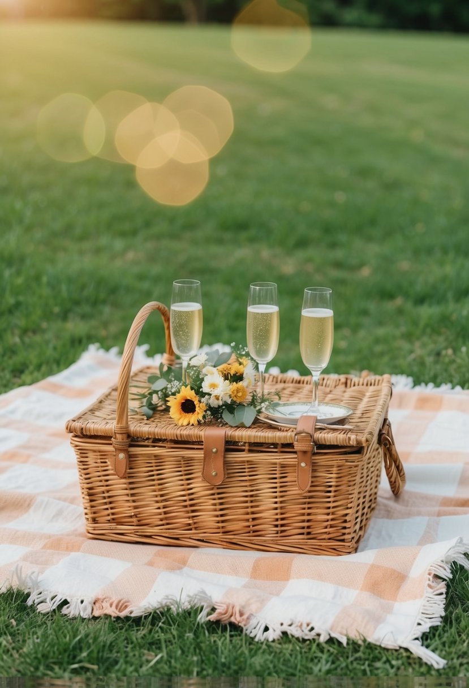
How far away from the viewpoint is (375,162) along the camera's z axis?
8531 mm

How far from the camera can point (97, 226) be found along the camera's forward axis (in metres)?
6.52

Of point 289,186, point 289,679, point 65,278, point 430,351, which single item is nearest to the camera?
point 289,679

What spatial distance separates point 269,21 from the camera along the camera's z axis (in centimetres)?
3206

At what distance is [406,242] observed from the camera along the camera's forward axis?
21.1 ft

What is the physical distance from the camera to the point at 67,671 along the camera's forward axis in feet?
6.52

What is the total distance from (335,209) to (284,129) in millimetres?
3030

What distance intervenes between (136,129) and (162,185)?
2008 millimetres

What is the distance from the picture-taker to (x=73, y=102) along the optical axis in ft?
32.4

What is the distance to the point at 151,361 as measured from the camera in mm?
4250

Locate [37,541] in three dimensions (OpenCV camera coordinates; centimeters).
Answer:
(-63, 64, 257)

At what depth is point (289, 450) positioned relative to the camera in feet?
7.81

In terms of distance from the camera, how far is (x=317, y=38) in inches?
802

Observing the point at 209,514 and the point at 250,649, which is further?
the point at 209,514

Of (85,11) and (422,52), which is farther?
(85,11)

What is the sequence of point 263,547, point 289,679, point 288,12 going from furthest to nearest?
point 288,12, point 263,547, point 289,679

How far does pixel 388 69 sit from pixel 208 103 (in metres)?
6.33

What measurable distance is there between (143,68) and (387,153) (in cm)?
600

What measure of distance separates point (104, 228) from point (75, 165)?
168 centimetres

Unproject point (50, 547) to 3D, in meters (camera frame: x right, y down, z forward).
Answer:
(-0.58, 0.65, 2.53)

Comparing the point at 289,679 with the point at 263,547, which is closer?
the point at 289,679

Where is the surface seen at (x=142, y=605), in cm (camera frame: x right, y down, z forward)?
(-25, 72, 220)

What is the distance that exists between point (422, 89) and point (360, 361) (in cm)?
1001
